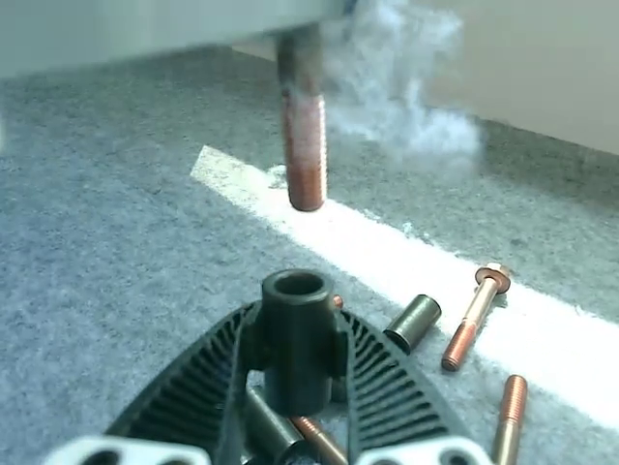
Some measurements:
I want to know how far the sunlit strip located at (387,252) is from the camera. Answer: It's 29.0 centimeters away.
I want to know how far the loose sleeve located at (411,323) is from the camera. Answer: It's 22.6 centimeters away.
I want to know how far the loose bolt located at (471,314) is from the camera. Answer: It's 23.8 centimeters away.
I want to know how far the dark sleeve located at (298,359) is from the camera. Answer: It's 11.2 centimeters away.
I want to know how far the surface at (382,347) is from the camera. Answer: It's 10.6 centimeters away.
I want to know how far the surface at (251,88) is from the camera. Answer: It's 51.2 centimeters away.
